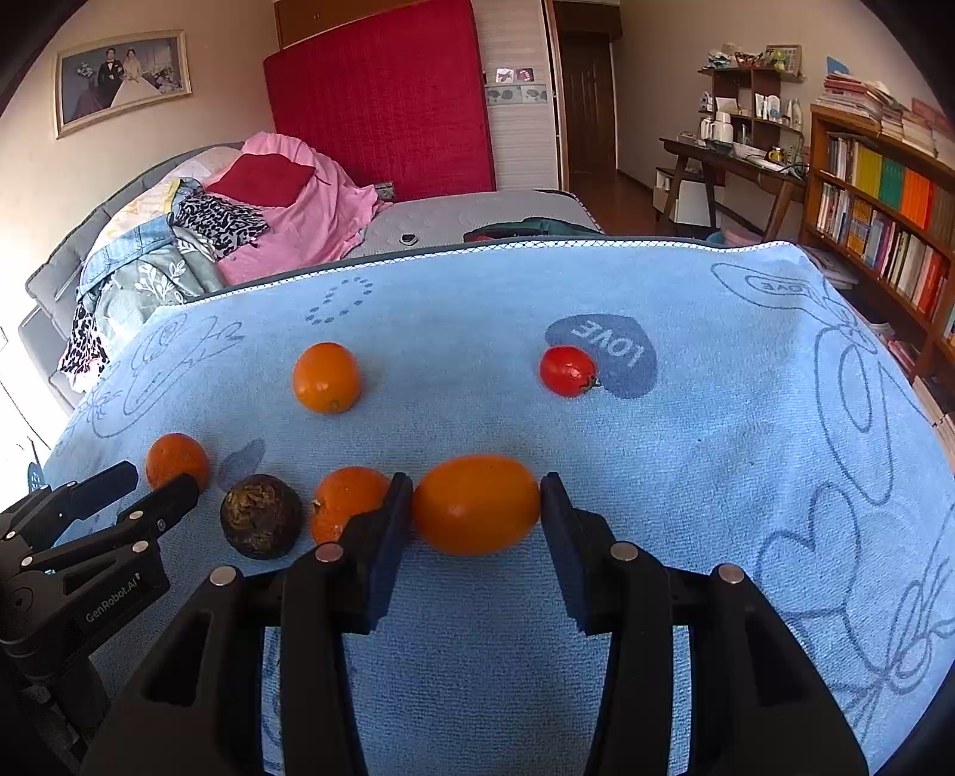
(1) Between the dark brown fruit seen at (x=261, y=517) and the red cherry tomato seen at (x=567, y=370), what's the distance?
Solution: 149 millimetres
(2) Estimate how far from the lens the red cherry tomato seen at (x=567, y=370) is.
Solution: 166 millimetres
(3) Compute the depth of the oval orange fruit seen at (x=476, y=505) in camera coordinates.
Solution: 105 millimetres
